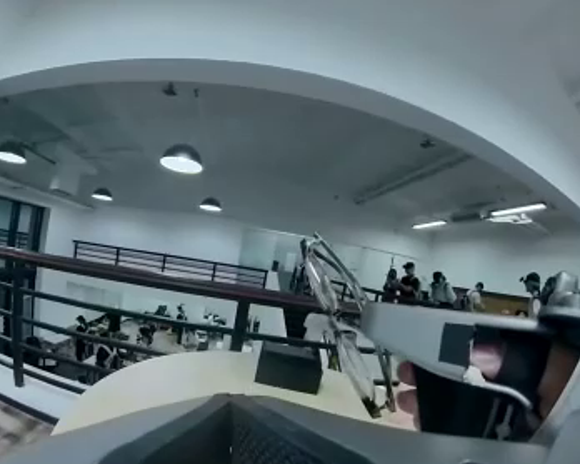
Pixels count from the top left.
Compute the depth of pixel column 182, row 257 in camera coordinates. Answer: 20.6 ft.
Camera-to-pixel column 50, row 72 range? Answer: 3.4 ft.
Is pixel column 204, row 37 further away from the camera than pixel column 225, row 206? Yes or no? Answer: No.
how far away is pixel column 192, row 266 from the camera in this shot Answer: 21.2 ft.
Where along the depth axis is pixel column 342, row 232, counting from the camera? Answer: 23.9 ft.
